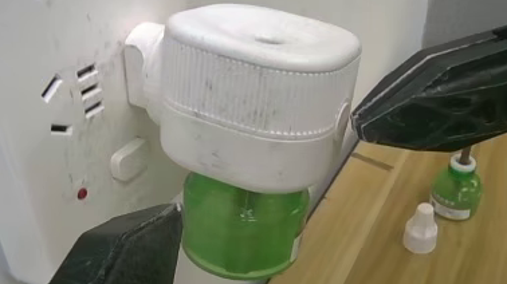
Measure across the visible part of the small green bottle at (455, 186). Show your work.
Real size ≈ 4.2 cm
Edge pixels: (432, 186), (480, 186)
Apparent size = 480 - 432 = 48 px
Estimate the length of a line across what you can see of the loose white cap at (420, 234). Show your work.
Real size ≈ 4.2 cm
Edge pixels: (420, 204), (420, 253)
Apparent size = 253 - 204 = 49 px
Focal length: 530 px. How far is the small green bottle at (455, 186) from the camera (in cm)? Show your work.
Depth = focal length · real size / apparent size = 530 · 4.2 / 48 = 46.4 cm
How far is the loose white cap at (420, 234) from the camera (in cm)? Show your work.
Depth = focal length · real size / apparent size = 530 · 4.2 / 49 = 45.4 cm
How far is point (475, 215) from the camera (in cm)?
47.4
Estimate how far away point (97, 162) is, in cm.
17.1
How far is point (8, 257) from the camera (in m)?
0.17
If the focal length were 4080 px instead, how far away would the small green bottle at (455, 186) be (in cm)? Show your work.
Depth = focal length · real size / apparent size = 4080 · 4.2 / 48 = 357.0 cm
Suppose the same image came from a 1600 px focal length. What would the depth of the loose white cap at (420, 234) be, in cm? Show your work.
Depth = focal length · real size / apparent size = 1600 · 4.2 / 49 = 137.1 cm
